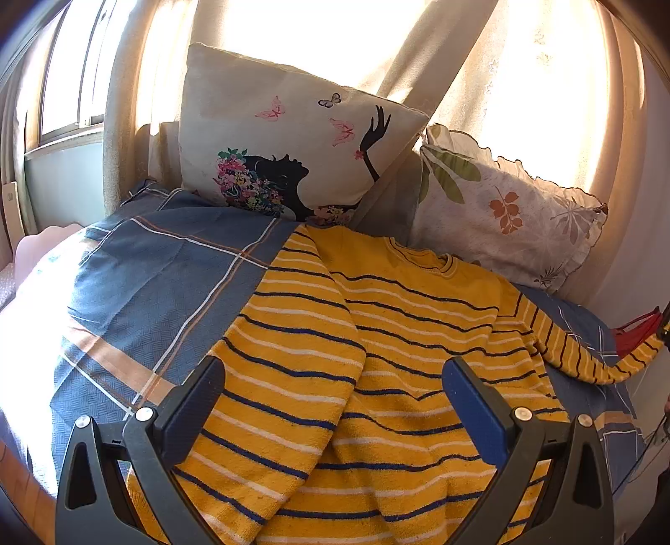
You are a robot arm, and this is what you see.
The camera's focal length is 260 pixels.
[request] How long would a straight line from point (x=129, y=222) to the yellow sweater at (x=377, y=336) be? In centimeters, please. Leave out the unit.
[reply] 40.0
[request] How long would a straight line from point (x=137, y=136) to the blue plaid bedspread at (x=158, y=286) be? In centimeters, please. Leave out the unit.
[reply] 42.0
[request] How long would a straight line from point (x=529, y=308) to point (x=426, y=242) be? In centimeters, please. Leave out the unit.
[reply] 23.9
